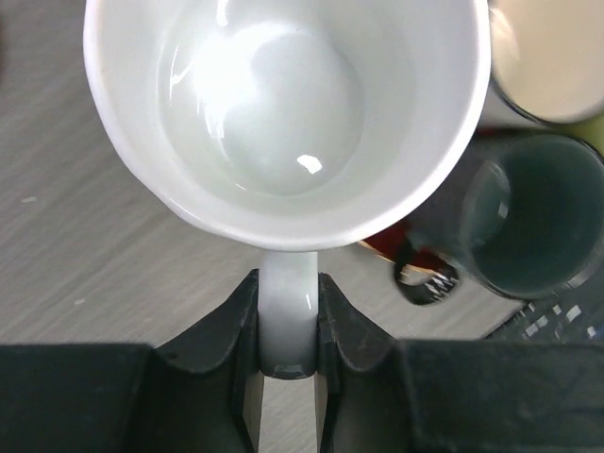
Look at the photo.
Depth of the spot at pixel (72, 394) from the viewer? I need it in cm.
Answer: 3.1cm
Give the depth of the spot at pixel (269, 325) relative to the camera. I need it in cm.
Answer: 11.0cm
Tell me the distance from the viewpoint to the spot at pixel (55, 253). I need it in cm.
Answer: 26.0cm
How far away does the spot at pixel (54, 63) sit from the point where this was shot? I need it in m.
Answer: 0.240m
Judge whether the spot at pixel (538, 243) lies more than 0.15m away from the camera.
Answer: Yes
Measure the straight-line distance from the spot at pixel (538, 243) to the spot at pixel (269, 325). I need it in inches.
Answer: 8.5in
